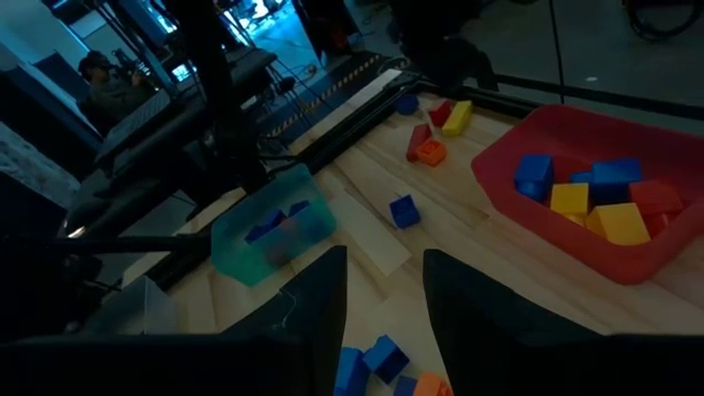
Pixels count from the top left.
can u tell if the blue cube at (404, 210) is left or right of gripper
Use a full sentence.
To reach the blue cube at (404, 210), the hand has to go right.
distance camera the blue cube at (404, 210)
Use a full sentence.
In this image, the depth of the blue cube at (404, 210) is roughly 46.0 cm.
Is the orange cube at (431, 152) leftwards compared to the claw?
nope
How far ahead of the fingertips is the orange cube at (431, 152), measured along the gripper's pointing direction? Use a full sentence.
Along where the gripper points, the separation between its tips and the orange cube at (431, 152) is 41.8 cm.
